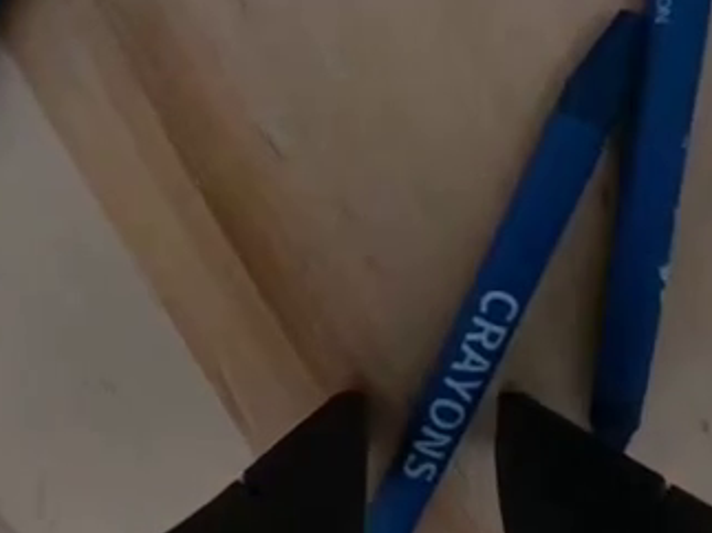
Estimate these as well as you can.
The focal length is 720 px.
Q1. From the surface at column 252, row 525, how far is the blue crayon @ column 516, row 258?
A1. about 4.9 cm

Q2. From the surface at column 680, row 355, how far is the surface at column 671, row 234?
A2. about 2.2 cm

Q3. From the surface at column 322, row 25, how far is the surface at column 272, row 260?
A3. about 3.2 cm

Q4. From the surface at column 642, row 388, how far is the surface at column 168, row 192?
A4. about 7.2 cm

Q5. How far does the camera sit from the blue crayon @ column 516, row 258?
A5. about 9.4 cm

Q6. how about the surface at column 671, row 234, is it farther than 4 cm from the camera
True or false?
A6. true

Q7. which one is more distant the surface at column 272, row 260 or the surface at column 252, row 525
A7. the surface at column 272, row 260

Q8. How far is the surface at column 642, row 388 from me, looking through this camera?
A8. about 9.9 cm

